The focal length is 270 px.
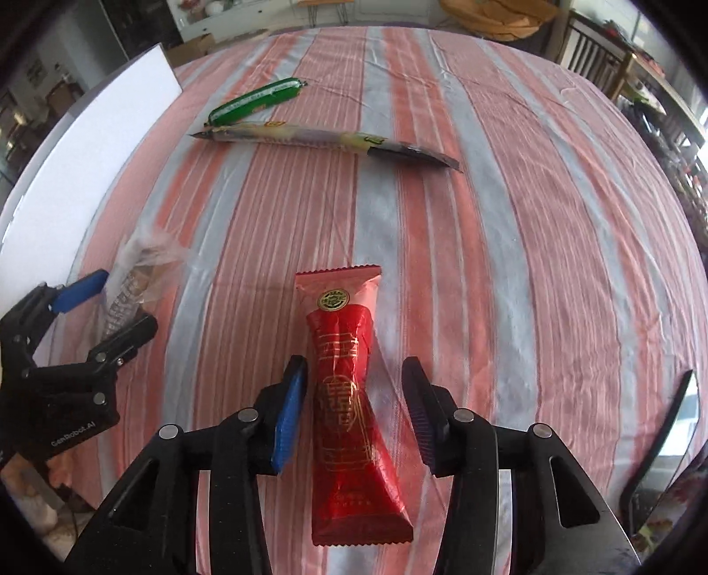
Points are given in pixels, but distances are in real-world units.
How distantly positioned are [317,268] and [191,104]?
32.4 cm

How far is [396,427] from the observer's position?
0.12 meters

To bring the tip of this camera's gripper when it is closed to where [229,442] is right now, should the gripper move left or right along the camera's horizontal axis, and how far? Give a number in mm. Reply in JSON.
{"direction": "left", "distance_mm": 36}

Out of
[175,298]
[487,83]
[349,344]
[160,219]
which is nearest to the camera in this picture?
[349,344]

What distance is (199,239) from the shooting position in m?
0.17

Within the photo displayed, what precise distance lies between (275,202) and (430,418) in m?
0.16

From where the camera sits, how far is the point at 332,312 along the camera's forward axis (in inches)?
4.43

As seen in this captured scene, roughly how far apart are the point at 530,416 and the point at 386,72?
0.35 meters

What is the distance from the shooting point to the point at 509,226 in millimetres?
158

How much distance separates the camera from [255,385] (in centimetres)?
13.7

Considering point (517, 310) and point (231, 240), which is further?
point (231, 240)

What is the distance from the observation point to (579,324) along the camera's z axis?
13.0 cm

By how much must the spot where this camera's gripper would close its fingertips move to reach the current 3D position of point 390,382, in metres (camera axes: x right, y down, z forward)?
(0.019, 0.009, 0.002)

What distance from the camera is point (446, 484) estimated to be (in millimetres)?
109

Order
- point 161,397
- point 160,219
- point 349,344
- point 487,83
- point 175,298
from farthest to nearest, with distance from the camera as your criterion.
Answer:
point 487,83
point 160,219
point 175,298
point 161,397
point 349,344

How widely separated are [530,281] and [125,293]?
29.5 cm

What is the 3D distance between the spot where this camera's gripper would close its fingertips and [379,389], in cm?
1.8

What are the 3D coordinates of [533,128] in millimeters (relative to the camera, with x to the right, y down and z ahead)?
(189, -170, 196)

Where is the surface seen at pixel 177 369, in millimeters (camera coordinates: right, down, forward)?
(-109, 48, 142)

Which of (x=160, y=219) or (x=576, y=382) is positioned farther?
(x=160, y=219)

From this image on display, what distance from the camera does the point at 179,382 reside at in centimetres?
13.9

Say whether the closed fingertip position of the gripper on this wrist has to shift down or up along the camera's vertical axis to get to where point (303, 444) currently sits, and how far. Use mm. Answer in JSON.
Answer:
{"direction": "down", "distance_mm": 41}

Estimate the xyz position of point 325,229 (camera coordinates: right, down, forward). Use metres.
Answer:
(-0.016, -0.039, 0.165)

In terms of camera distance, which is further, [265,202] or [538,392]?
[265,202]

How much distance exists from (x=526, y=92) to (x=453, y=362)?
1.180 ft

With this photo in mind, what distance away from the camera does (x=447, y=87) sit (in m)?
0.22

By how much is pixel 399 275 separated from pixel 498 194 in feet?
0.33
